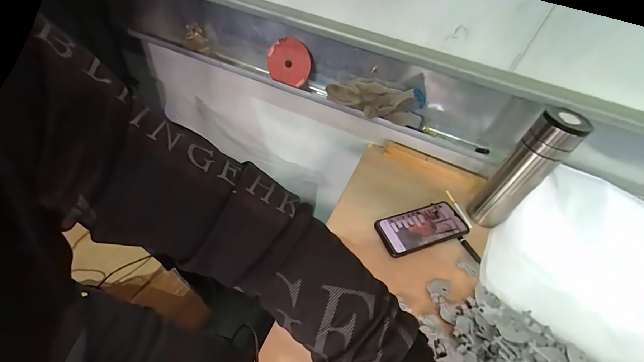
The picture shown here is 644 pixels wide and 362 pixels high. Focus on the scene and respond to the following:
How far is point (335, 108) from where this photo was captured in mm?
618

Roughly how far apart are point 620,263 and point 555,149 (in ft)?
0.742

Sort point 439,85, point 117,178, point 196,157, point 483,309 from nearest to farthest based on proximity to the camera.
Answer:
point 117,178
point 196,157
point 483,309
point 439,85

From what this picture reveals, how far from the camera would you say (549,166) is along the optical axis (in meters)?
0.465

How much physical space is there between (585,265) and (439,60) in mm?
419

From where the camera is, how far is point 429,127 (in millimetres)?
624

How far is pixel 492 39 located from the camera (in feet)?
1.865

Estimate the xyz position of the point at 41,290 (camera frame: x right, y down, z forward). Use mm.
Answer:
(-184, 72, 187)

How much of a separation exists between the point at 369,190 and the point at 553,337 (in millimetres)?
356

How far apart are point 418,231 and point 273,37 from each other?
489mm

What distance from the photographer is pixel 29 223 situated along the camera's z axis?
0.163 m

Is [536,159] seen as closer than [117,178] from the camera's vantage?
No

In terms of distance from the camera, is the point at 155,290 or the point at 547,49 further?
the point at 155,290

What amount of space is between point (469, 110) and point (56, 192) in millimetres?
1127

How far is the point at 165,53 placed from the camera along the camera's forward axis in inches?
28.37

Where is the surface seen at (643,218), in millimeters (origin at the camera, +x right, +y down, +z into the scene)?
(574, 66, 507)

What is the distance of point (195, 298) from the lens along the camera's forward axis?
1.923 ft

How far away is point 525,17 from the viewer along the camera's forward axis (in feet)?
1.759

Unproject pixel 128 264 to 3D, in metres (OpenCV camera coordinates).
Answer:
(-0.390, 0.168, 0.572)

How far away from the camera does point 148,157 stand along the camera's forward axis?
18.0 centimetres

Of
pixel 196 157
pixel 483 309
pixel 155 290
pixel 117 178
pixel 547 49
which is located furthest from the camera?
pixel 155 290

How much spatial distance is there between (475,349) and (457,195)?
1.038 feet

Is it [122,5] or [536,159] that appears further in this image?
[122,5]
